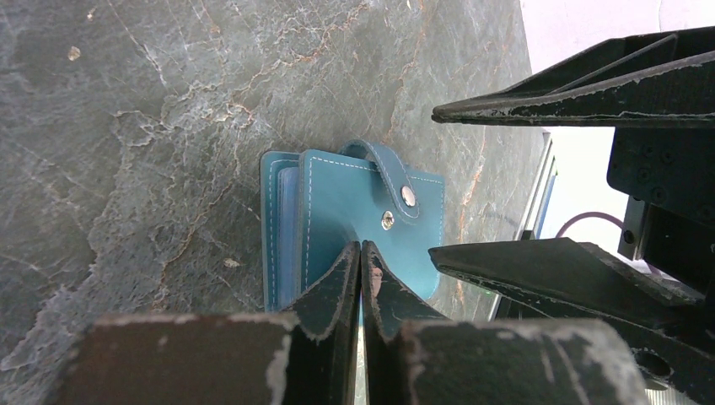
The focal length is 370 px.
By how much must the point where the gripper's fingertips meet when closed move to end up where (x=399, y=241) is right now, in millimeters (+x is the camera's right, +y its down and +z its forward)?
(19, 0, 28)

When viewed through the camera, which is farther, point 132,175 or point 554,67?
point 554,67

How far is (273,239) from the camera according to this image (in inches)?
5.43

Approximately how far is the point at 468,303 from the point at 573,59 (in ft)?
0.686

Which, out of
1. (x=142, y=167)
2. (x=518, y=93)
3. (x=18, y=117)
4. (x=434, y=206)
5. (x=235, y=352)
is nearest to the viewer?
(x=235, y=352)

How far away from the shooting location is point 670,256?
0.495ft

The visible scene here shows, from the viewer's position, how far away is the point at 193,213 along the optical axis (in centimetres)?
11.8

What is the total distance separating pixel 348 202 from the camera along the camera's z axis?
148 millimetres

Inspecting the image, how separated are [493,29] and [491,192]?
0.161 metres

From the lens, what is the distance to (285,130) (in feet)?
0.487

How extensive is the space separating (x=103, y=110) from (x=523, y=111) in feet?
0.404

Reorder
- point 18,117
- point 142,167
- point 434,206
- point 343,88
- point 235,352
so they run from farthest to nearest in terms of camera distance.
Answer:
1. point 434,206
2. point 343,88
3. point 142,167
4. point 18,117
5. point 235,352

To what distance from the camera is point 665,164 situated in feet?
0.432

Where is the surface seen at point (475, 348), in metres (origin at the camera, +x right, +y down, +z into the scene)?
(0.010, 0.013, 0.031)

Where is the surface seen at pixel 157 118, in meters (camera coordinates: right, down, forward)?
(-0.062, -0.026, 0.109)

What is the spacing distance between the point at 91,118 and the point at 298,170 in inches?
2.47

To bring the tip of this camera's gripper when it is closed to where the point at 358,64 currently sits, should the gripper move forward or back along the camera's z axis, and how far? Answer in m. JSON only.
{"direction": "forward", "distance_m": 0.037}

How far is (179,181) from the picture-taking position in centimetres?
11.4

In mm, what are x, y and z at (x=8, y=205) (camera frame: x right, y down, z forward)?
(-82, 0, 83)

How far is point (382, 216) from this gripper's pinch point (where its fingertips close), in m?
0.023

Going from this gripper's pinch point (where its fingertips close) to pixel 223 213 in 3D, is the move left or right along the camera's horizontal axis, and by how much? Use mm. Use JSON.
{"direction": "left", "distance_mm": 47}

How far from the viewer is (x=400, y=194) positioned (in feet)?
0.515

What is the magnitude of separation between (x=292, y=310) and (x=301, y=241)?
0.164 ft

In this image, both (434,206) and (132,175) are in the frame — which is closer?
(132,175)

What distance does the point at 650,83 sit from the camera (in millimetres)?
96

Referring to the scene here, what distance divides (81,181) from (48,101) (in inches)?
0.81

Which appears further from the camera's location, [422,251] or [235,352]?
[422,251]
